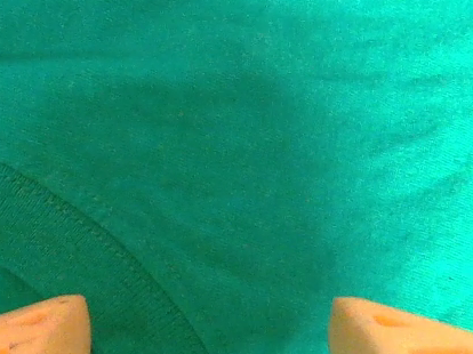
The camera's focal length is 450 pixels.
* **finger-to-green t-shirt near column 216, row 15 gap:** 7.3cm
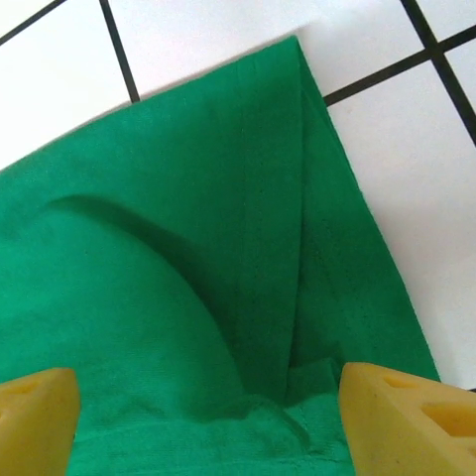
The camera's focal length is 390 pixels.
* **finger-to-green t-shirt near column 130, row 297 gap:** 6.0cm
